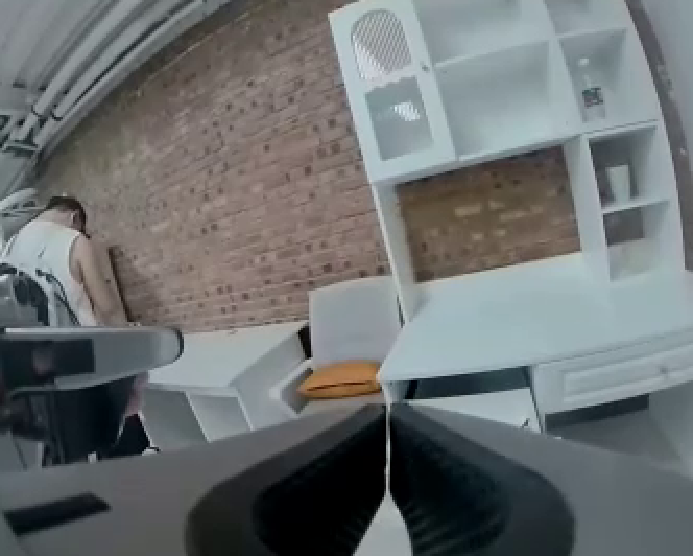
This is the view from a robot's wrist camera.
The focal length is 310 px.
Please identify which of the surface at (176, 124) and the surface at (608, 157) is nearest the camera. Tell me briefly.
The surface at (608, 157) is nearer.
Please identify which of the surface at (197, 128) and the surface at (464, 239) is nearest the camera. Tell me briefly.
The surface at (464, 239) is nearer.
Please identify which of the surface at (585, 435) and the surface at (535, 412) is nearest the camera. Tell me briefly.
The surface at (535, 412) is nearer.
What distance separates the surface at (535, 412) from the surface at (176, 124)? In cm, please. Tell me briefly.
Roughly 215.1 cm.
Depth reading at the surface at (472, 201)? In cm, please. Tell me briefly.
Roughly 119.7 cm.
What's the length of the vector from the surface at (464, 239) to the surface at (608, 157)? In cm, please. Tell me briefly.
roughly 64.5 cm
